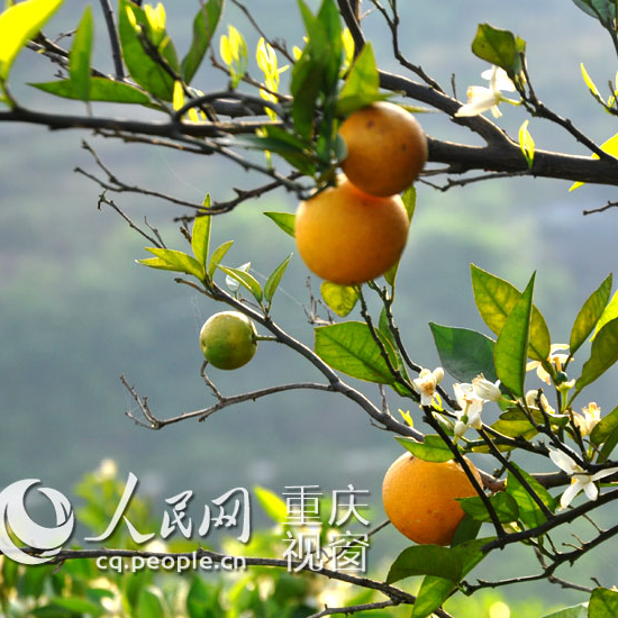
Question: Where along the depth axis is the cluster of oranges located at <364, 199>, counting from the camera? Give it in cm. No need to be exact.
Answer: 84 centimeters.

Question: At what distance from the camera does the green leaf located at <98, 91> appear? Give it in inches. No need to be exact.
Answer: 33 inches.

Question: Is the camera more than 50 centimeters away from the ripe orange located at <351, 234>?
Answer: Yep.

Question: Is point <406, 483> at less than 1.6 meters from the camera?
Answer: Yep.

